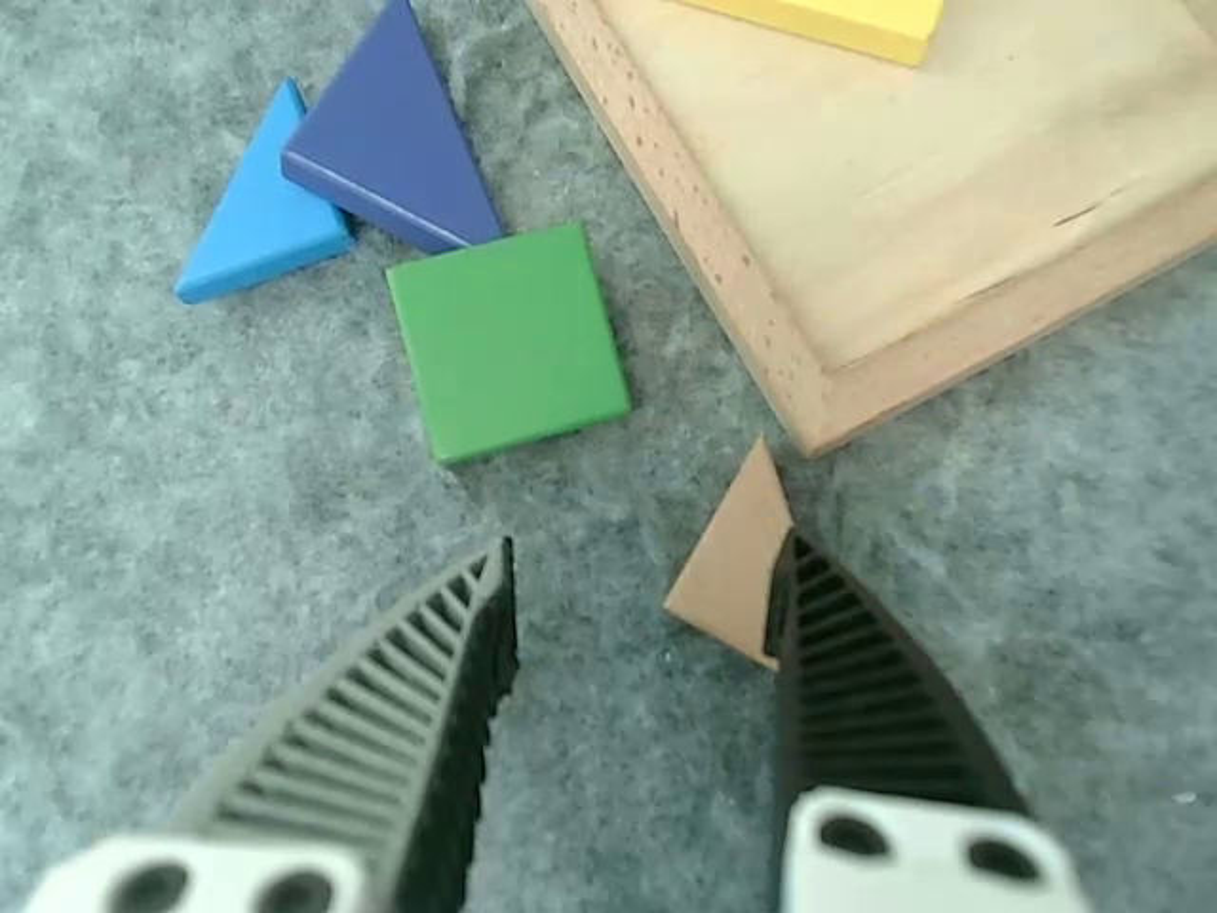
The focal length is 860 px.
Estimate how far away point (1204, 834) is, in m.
0.131
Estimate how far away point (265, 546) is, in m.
0.143
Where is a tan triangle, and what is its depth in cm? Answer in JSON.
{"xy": [733, 560], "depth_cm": 13.1}
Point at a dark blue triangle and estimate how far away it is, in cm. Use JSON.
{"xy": [390, 143], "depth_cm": 14.5}
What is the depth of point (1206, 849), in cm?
13.0
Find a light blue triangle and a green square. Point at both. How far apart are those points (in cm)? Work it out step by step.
Light blue triangle: at (257, 212), depth ≈ 14.8 cm
Green square: at (508, 341), depth ≈ 13.1 cm
Gap in the image plane ≈ 5.0 cm
Depth gap = 14.8 − 13.1 = 1.7 cm
Total distance = √(gap in the image plane² + depth gap²) = √(5.0² + 1.7²) = 5.3 cm
